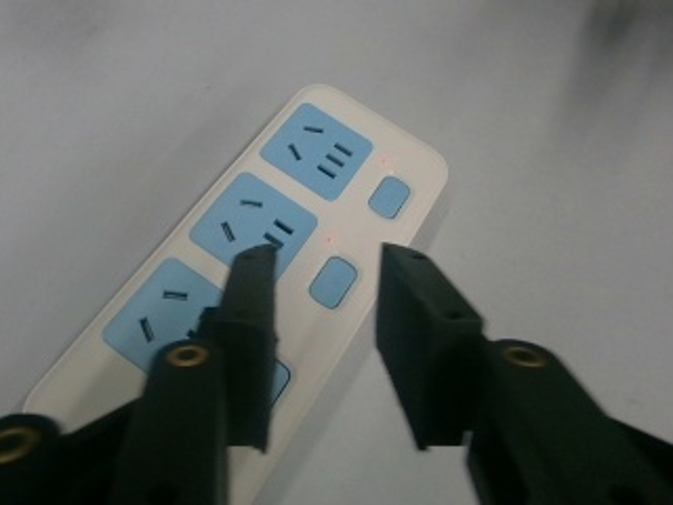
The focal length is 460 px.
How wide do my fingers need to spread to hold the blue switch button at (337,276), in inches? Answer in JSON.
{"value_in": 0.5}
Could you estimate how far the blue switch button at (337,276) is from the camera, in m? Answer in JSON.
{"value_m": 0.155}
